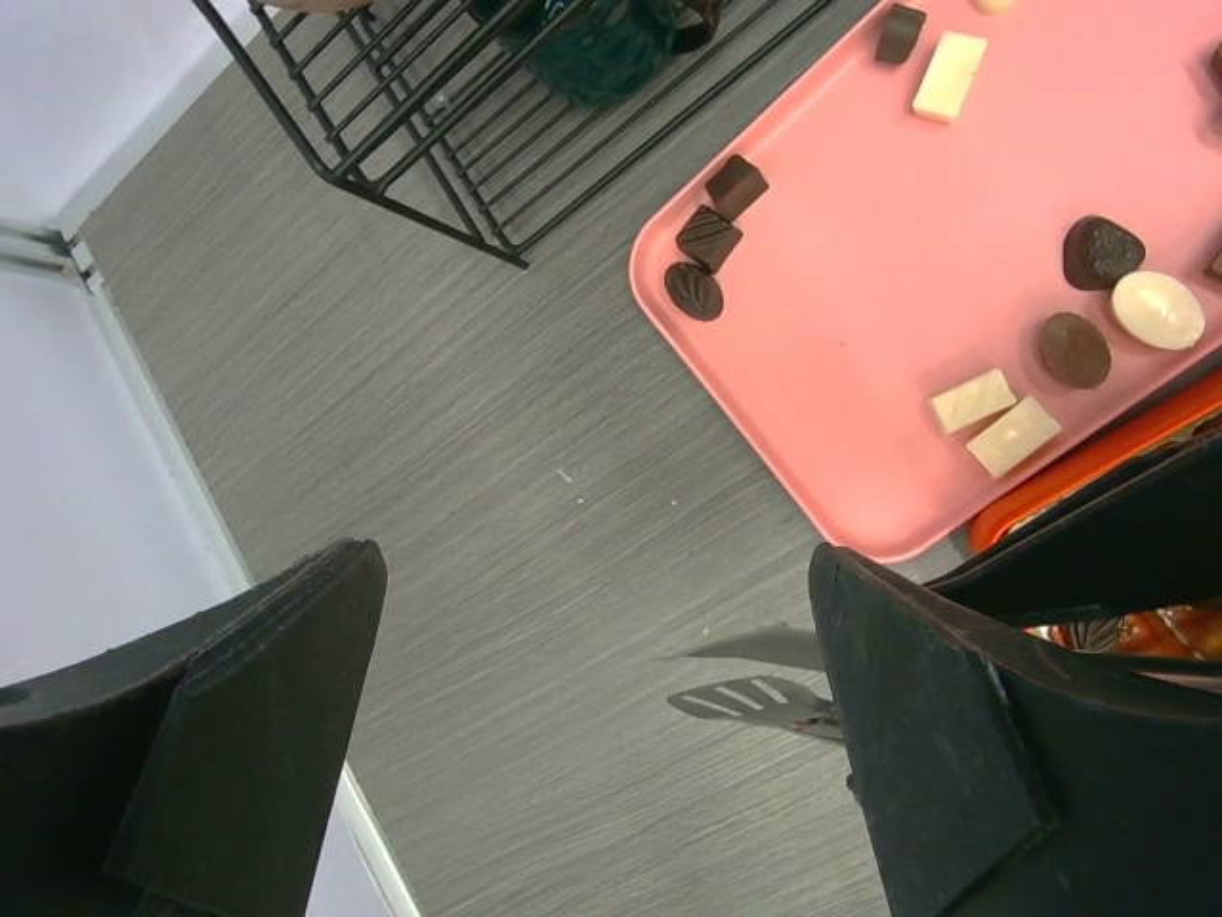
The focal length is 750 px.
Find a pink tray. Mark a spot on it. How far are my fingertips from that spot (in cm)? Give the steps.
Where the fingertips would meet: at (595, 554), depth ≈ 14.9 cm
Pink tray: at (860, 344), depth ≈ 37.6 cm
Forward = object depth − fingertip depth = 37.6 − 14.9 = 22.7 cm
Right of the fingertips ≈ 12.8 cm
Down from the fingertips ≈ -7.7 cm
Straight-line distance = √(forward² + right² + down²) = √(22.7² + 12.8² + (-7.7)²) = 27.2 cm
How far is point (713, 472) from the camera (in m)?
0.408
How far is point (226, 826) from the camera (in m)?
0.088
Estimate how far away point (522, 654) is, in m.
0.452
